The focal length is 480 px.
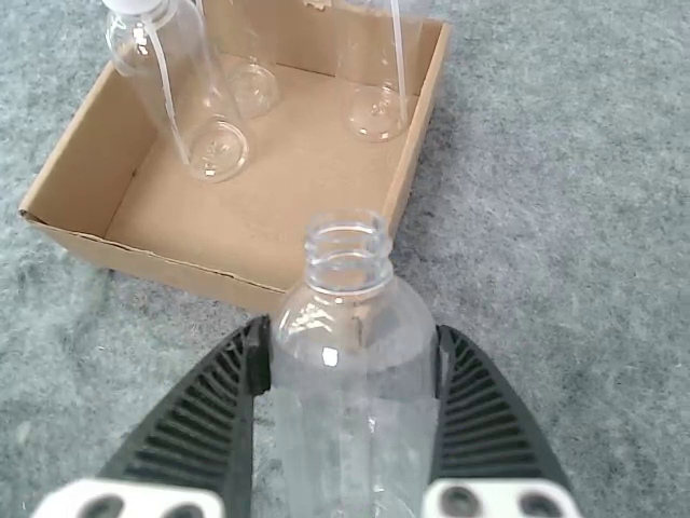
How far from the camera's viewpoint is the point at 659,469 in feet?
0.708

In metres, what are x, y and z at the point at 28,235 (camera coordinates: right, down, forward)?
(-0.182, -0.013, 0.271)

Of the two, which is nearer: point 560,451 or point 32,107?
point 560,451

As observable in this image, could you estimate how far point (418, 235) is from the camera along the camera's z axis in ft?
0.871

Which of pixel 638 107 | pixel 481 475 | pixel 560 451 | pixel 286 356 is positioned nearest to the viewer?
pixel 481 475

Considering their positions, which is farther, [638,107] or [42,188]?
[638,107]

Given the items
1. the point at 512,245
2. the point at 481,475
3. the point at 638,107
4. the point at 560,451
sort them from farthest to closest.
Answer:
1. the point at 638,107
2. the point at 512,245
3. the point at 560,451
4. the point at 481,475

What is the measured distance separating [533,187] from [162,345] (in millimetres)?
217

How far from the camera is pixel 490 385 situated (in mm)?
105

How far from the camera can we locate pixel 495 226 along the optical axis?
26.7cm

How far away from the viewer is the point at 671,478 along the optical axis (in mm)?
214

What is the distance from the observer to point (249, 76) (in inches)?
12.09

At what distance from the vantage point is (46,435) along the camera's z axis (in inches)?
8.93

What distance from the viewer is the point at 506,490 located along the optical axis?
0.244ft

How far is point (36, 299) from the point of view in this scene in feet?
0.837

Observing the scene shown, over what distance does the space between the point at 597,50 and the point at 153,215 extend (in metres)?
0.298

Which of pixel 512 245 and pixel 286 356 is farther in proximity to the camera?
pixel 512 245

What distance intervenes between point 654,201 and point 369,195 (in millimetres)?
159

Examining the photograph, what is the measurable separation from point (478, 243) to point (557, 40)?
0.538ft

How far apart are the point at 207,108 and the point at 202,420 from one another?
0.763 feet

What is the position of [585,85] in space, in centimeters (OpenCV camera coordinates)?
(14.5, -10.9, 30.7)

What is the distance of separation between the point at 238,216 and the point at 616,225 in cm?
20.8

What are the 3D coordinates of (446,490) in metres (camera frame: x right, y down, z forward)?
(0.014, 0.035, 0.075)
